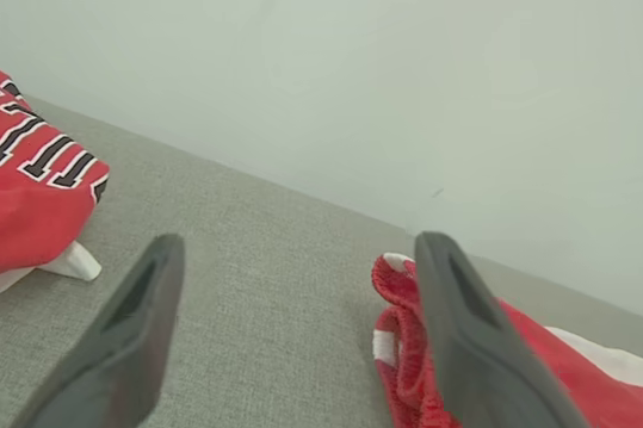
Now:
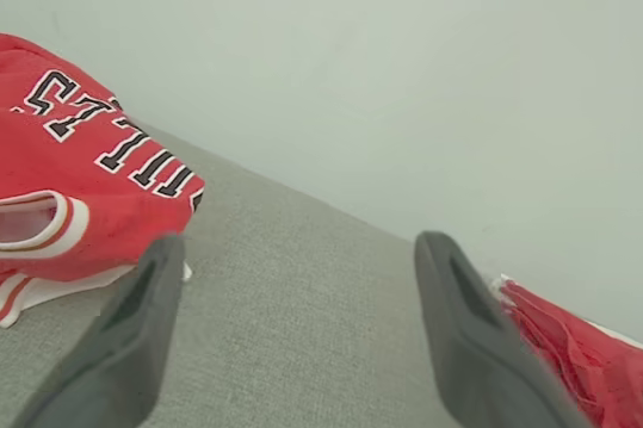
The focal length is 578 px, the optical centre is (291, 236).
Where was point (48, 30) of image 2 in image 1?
out of view
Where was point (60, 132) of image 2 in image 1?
out of view
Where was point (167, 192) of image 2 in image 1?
[64, 182]
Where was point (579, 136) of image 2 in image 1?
[514, 91]
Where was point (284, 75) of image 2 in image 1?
[208, 46]
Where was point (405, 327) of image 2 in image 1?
[341, 304]
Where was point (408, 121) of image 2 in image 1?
[341, 86]
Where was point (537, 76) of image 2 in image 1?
[469, 32]
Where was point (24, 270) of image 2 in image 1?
out of view
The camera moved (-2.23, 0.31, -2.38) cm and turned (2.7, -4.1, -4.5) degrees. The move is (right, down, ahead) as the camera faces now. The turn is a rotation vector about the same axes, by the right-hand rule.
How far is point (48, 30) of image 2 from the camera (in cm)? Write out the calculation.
Match in image 1: out of view, so can't triangulate
Estimated depth ≈ 69.2 cm
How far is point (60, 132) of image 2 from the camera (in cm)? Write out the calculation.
Match in image 1: out of view, so can't triangulate
Estimated depth ≈ 31.8 cm
